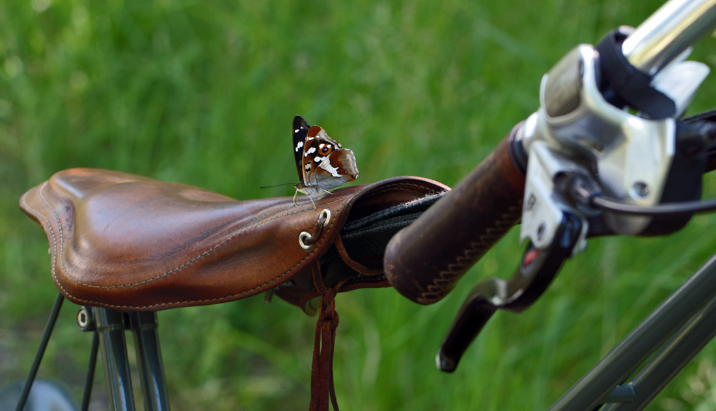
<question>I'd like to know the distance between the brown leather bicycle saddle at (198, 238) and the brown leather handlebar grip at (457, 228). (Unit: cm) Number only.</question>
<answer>18.0</answer>
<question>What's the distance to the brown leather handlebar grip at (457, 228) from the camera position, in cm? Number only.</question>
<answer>37.4</answer>
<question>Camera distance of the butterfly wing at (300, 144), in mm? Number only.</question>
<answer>487</answer>
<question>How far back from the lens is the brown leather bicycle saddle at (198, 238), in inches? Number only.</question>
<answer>19.5</answer>
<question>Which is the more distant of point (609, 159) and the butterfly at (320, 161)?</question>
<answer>butterfly at (320, 161)</answer>
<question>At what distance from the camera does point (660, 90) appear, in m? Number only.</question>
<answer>0.336</answer>
